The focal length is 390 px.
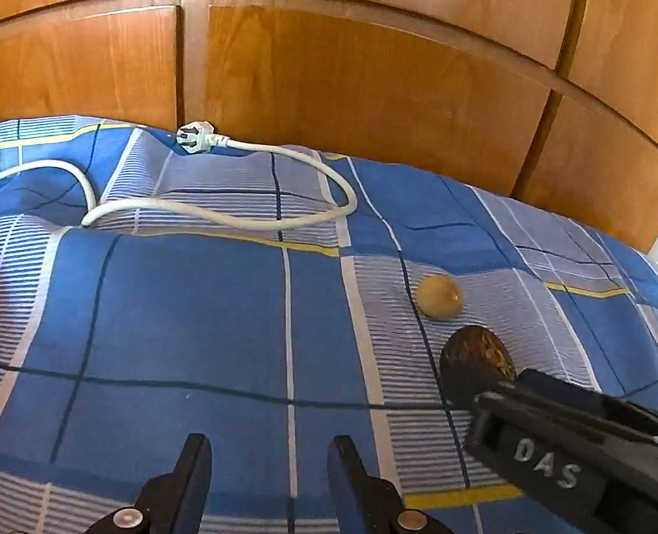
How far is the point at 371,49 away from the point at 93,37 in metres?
0.25

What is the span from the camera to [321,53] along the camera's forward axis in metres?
0.32

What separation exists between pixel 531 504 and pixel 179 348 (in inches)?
7.02

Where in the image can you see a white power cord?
(213,215)

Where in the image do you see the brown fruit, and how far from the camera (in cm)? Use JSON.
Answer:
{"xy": [477, 352], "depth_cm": 17.7}

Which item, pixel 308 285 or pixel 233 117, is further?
pixel 233 117

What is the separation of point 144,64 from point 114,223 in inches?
7.42

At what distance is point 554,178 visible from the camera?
43.1 centimetres

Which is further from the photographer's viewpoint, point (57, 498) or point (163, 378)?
point (163, 378)

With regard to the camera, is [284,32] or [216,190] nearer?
[216,190]

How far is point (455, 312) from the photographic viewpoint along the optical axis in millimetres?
210

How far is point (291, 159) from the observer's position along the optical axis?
31.7 cm

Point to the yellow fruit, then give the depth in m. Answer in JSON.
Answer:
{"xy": [440, 295], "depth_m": 0.210}

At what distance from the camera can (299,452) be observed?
5.39 inches

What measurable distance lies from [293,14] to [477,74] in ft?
0.62

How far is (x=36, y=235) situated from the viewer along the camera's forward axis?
0.17 m

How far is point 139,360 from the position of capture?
148mm

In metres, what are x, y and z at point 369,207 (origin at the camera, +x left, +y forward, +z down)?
(-0.032, 0.299, -0.047)

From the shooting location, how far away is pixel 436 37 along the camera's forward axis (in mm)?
320

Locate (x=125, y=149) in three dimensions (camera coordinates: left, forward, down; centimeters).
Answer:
(16.2, 28.1, -10.5)
